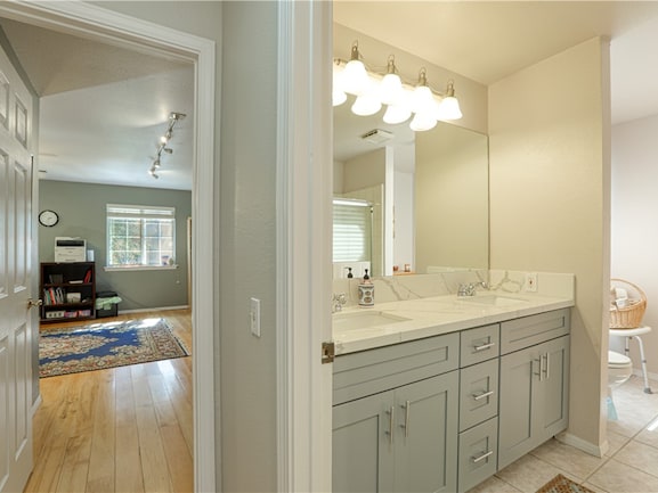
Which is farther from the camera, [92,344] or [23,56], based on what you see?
[92,344]

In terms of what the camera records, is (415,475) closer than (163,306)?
Yes

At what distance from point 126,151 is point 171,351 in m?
2.46

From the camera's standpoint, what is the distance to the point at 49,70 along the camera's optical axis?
216 centimetres

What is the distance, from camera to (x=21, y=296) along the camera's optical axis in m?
1.74

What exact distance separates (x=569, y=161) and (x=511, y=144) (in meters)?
0.42

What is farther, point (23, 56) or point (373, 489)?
point (23, 56)

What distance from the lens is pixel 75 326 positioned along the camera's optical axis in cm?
535

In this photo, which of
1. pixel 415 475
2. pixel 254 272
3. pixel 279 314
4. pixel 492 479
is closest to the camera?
pixel 279 314

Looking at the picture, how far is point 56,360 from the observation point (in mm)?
3763

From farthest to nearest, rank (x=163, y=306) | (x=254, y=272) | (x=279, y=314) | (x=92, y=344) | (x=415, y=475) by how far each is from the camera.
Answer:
(x=163, y=306) > (x=92, y=344) > (x=415, y=475) > (x=254, y=272) > (x=279, y=314)

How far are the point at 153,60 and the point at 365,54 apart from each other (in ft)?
4.07

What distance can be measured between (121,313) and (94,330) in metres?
1.24

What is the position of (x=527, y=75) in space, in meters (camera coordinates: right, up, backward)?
(1.36, 1.17, -2.33)

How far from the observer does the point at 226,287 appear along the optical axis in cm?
133

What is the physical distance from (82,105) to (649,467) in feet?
15.1

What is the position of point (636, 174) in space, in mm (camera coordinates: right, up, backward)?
(2893, 674, -3178)

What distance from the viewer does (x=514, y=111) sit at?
241cm

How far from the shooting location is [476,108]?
8.25ft

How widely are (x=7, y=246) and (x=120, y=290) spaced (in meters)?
5.37

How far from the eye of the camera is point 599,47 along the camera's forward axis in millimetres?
1980

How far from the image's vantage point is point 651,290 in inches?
121

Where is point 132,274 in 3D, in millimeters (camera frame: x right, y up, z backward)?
(-3582, -523, -6439)
